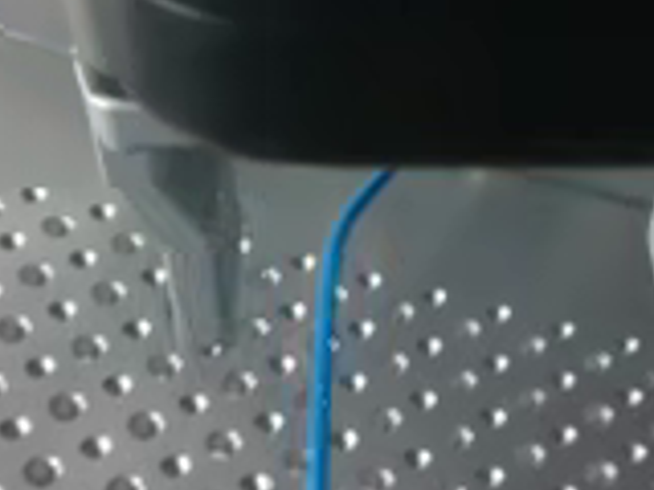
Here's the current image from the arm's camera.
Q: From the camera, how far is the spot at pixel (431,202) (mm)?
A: 394 millimetres
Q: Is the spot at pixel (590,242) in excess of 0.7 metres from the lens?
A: no
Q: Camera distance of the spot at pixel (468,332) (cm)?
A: 36.2 centimetres
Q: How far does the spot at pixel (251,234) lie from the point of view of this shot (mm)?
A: 366 millimetres
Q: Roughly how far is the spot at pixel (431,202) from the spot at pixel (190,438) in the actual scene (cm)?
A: 12.3 centimetres
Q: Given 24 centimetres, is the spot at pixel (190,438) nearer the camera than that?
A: no
